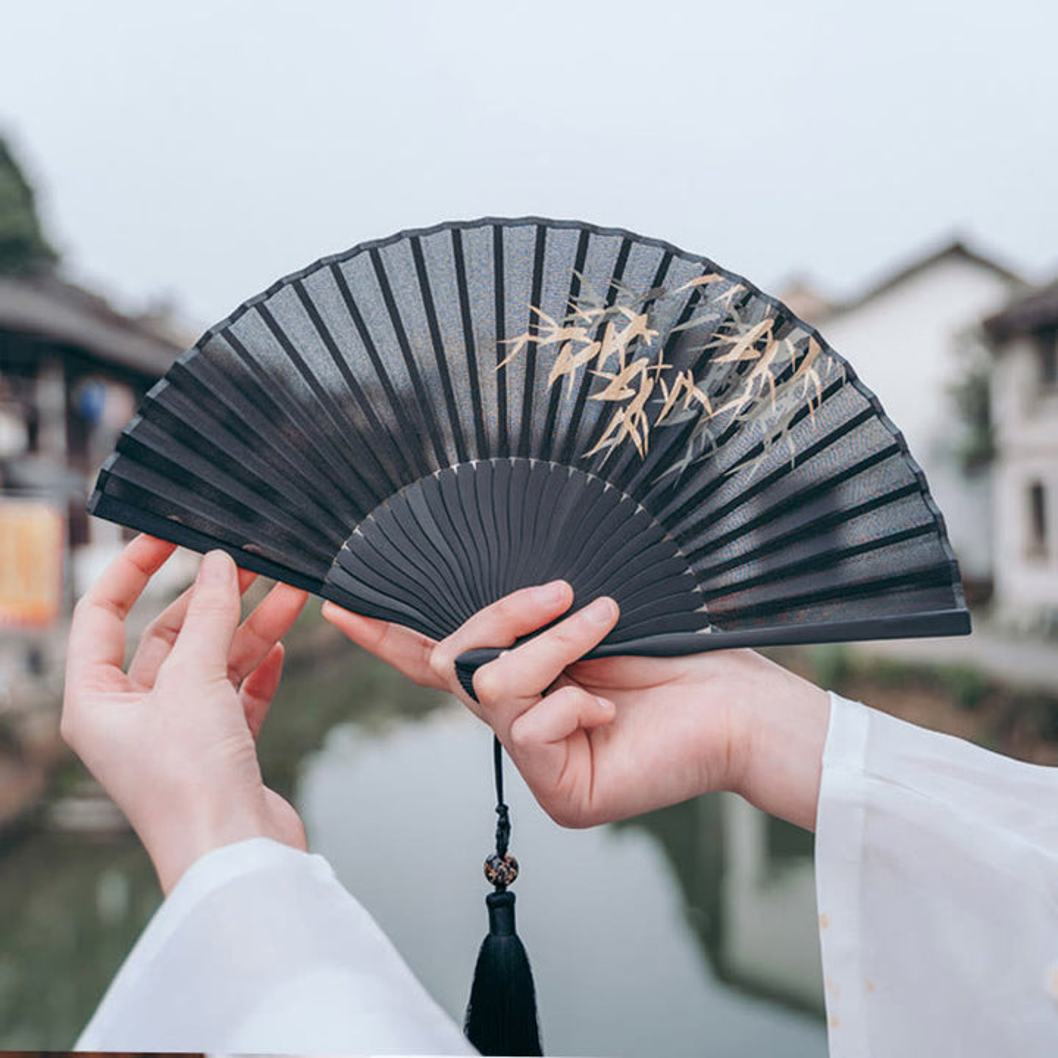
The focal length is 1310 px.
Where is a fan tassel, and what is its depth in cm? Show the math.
Location: (501, 960)
Edge pixels: (495, 739), (504, 1054)
Span in pixels = √((504 - 495)² + (1054 - 739)²) = 315 px
Physical span ≈ 13.2 cm
Distance = focal length × physical span / span in pixels = 1310 × 13.2 / 315 = 54.9 cm
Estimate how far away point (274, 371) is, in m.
0.526
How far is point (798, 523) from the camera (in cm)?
51.3
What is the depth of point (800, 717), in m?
0.486
